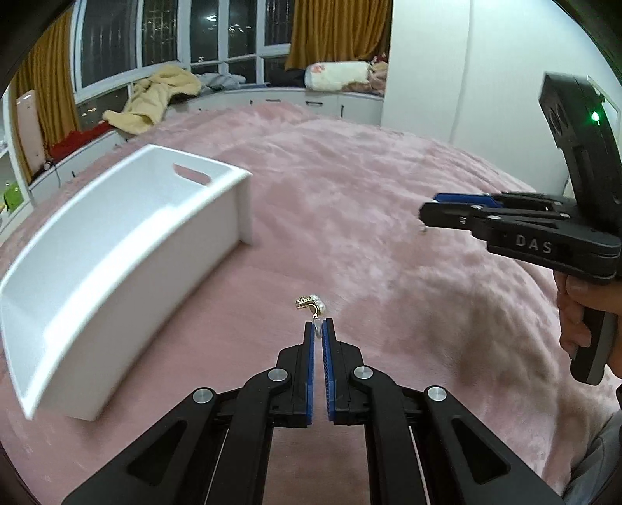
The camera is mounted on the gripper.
> Measured from the camera, is point <180, 338> farther than point <340, 218>? Write 1 for yes and 0 for no.
0
> What's the distance between point <290, 127> and point <135, 397>? Answer in centimetres. Digits only.
64.7
> I want to know how far point <135, 397> is from the camera. Answer in centimetres. Digits only.
14.3
> What depth does the camera see point <377, 70> at? Answer in centimetres. Digits only.
113.4
> Compared with point <125, 247>, is point <290, 127> closer to the camera? Write 1 for yes and 0 for no.
0
